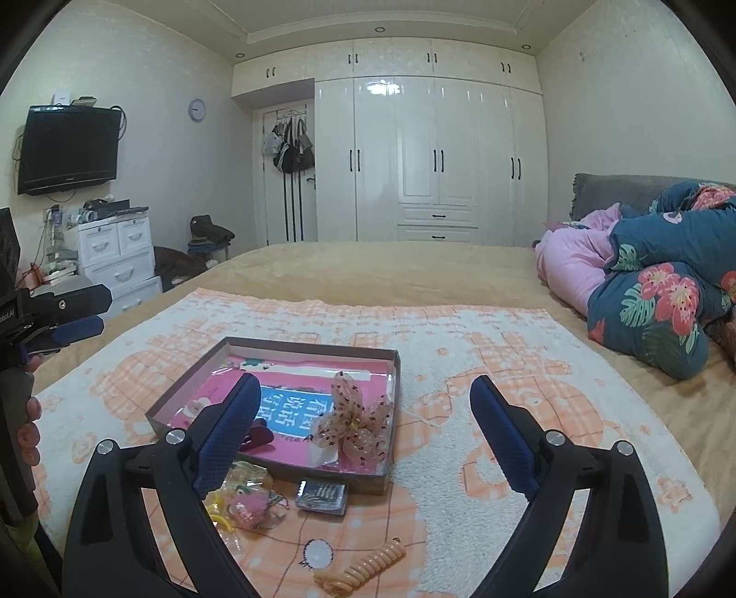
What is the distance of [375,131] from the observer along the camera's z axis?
7.678 feet

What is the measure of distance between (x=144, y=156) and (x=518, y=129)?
130.36 inches

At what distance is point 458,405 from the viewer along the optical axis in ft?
1.127

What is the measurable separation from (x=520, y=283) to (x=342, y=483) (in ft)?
3.023

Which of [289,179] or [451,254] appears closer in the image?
[451,254]

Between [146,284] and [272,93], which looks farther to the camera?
[272,93]

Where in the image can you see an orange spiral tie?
(364, 568)

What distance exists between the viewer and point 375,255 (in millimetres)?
1333

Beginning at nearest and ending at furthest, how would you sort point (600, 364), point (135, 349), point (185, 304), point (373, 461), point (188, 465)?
point (188, 465) → point (373, 461) → point (600, 364) → point (135, 349) → point (185, 304)

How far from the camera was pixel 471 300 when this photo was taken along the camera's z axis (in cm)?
73.6

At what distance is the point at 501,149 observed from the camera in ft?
7.292

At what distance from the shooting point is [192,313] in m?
0.647

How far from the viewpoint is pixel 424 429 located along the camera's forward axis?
0.309 metres

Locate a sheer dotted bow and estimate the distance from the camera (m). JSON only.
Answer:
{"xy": [354, 426], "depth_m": 0.280}

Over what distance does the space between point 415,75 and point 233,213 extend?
2428 mm

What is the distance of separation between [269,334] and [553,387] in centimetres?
52.6

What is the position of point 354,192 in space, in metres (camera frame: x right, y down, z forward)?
(-0.099, -1.063, 2.572)

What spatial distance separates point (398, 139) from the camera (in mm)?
2344

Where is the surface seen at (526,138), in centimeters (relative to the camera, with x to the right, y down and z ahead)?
(160.8, -164.2, 212.7)
